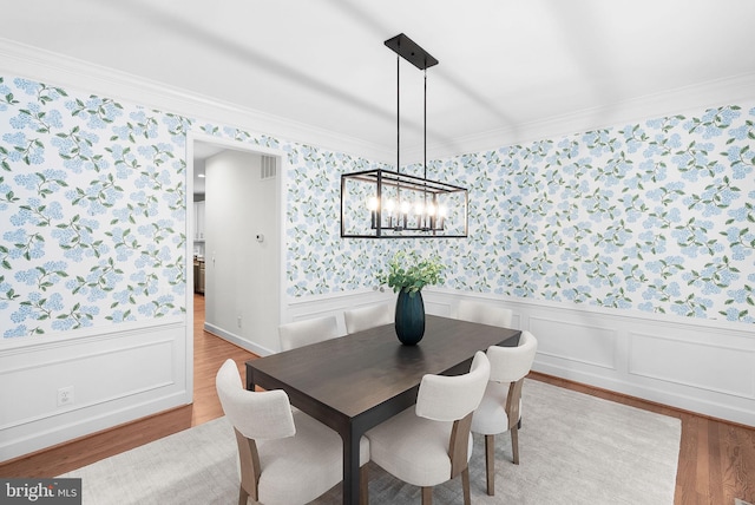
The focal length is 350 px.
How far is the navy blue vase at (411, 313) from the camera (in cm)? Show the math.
Endpoints: (405, 287), (405, 345)
Physical span ≈ 38.6 cm
Apparent span = 345 - 287 = 58 px
Distance = focal length * physical span / apparent span = 350 * 38.6 / 58 = 232.9 cm
